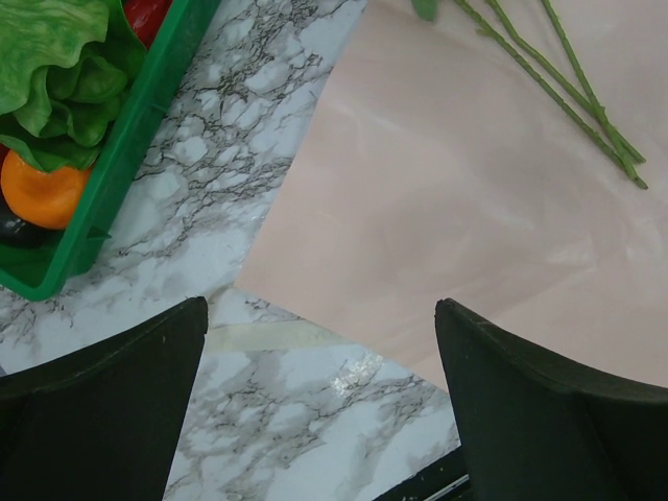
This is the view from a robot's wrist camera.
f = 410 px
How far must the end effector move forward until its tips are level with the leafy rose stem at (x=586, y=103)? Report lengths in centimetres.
roughly 22 centimetres
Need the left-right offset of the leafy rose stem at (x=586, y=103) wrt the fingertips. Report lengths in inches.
8 inches right
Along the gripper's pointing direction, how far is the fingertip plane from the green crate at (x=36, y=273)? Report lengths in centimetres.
roughly 13 centimetres
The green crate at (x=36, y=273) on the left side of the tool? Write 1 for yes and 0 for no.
1
